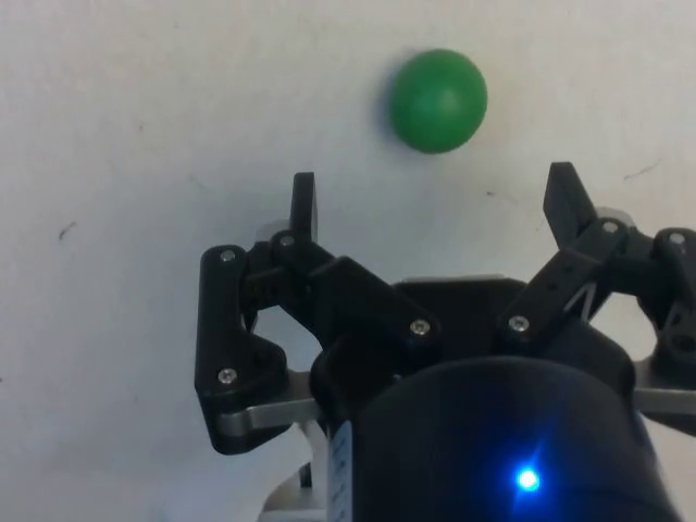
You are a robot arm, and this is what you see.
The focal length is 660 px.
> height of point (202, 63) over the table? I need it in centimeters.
Approximately 0.0 centimeters.
